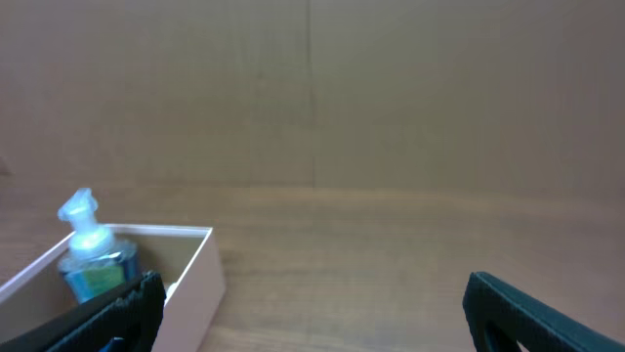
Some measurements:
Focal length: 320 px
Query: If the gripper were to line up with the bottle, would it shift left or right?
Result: For the bottle, it's left.
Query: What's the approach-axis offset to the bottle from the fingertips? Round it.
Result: Approximately 21 centimeters.
